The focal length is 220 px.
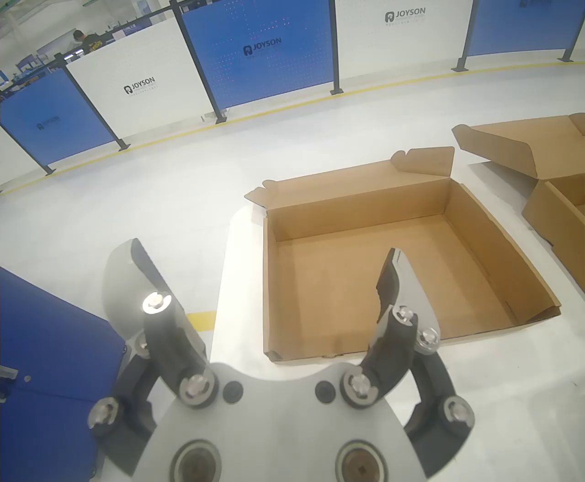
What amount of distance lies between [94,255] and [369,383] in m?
2.35

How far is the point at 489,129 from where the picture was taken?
413 millimetres

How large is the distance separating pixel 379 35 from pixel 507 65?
182.0cm

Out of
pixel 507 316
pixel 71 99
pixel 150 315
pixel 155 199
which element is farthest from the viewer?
pixel 71 99

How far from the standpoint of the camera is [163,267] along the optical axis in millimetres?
1510

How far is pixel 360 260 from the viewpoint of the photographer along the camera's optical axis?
0.36 meters

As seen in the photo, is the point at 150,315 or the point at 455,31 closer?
the point at 150,315

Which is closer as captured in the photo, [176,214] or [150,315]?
[150,315]

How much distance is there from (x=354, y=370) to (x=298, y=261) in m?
0.32

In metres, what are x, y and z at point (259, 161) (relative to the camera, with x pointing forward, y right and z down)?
(2.089, -0.232, -0.766)

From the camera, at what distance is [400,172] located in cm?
49.2

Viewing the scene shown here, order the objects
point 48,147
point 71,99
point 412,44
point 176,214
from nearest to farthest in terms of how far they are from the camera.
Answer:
1. point 176,214
2. point 412,44
3. point 71,99
4. point 48,147

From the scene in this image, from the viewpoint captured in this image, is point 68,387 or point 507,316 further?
point 68,387

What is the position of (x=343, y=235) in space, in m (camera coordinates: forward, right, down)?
(0.400, 0.108, -0.011)

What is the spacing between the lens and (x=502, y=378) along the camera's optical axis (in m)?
0.23

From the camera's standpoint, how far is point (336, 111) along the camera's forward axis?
2.40 metres

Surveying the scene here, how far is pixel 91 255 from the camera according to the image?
5.813 ft

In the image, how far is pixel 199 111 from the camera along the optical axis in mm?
2962

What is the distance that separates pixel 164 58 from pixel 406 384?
3.51m

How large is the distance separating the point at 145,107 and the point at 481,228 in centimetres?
379.9

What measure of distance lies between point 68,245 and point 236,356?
8.320ft

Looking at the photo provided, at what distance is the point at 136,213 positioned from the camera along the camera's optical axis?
6.589 feet

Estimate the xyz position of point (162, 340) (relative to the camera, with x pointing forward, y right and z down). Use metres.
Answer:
(0.074, -0.042, 0.035)
